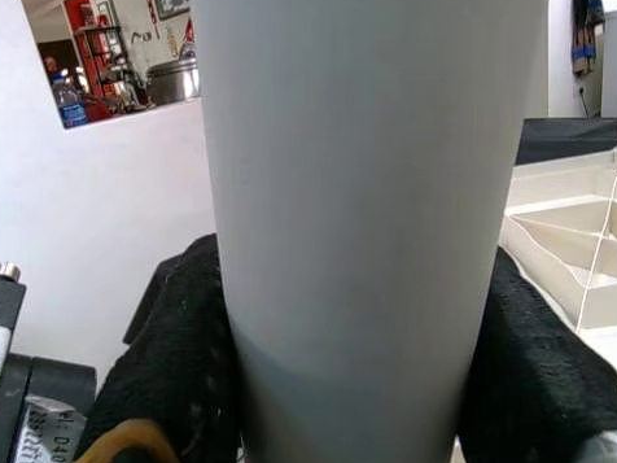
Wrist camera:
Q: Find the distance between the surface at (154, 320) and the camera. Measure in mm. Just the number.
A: 68
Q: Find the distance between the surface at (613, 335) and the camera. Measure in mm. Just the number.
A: 348
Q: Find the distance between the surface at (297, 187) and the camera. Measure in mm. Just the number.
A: 55
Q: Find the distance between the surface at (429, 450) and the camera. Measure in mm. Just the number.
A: 71
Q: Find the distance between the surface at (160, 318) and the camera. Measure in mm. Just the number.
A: 68
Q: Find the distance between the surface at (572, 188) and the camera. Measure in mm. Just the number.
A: 647
